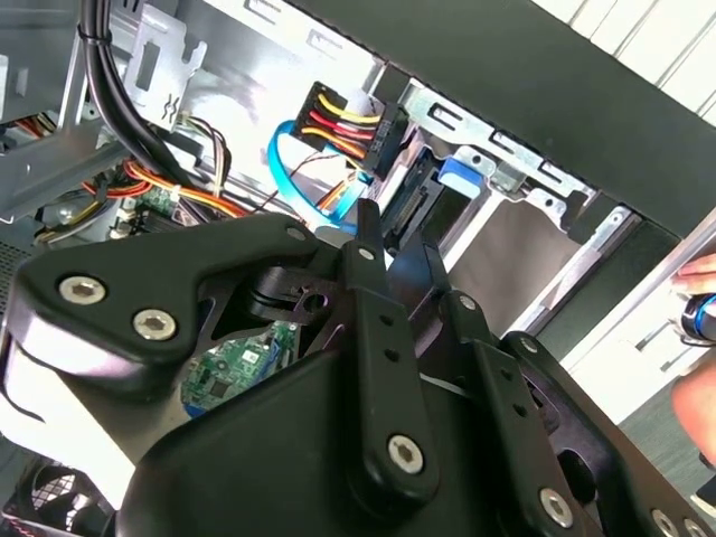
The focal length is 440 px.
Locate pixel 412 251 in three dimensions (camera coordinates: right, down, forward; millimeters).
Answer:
(19, -5, 153)

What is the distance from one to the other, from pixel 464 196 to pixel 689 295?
0.30 m

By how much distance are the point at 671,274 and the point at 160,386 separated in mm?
426

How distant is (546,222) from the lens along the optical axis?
0.24 meters

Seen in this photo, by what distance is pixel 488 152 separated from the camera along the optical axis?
0.17m

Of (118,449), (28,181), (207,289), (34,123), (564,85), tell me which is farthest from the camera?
(34,123)

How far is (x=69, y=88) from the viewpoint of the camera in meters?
0.20

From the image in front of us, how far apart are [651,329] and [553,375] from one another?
366 millimetres

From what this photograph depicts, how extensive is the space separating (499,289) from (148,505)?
0.24 m

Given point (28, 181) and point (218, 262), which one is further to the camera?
point (28, 181)

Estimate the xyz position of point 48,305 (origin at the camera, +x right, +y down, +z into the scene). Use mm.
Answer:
(-44, 6, 63)

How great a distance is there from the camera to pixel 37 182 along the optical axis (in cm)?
21.8

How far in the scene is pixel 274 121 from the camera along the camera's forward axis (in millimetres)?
322

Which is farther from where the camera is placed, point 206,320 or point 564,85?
point 564,85

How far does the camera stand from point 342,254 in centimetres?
11.8

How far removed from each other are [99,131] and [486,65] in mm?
223

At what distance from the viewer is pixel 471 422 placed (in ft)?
0.28

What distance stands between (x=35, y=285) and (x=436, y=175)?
14.7 centimetres

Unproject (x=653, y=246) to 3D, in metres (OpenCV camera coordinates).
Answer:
(0.115, -0.007, 0.169)

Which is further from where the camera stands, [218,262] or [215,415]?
[218,262]

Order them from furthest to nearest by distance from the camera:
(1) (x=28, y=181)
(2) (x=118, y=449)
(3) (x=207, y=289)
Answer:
1. (1) (x=28, y=181)
2. (3) (x=207, y=289)
3. (2) (x=118, y=449)

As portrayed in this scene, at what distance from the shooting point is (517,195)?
0.18 meters

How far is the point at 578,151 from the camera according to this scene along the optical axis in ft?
0.50
